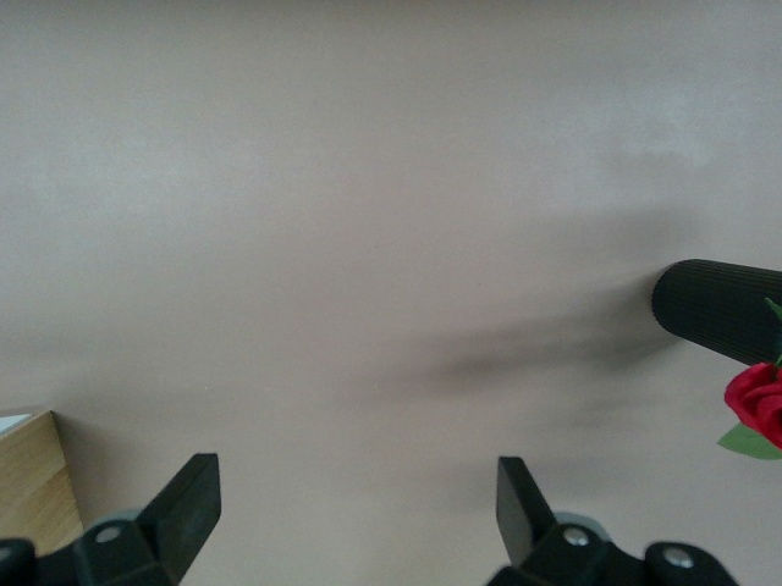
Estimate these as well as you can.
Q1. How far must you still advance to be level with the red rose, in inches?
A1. 2.1 in.

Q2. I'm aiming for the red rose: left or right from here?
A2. Right.

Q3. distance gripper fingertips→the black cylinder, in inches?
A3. 17.7 in.

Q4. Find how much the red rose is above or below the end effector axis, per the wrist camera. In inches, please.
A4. Up 0.3 in.

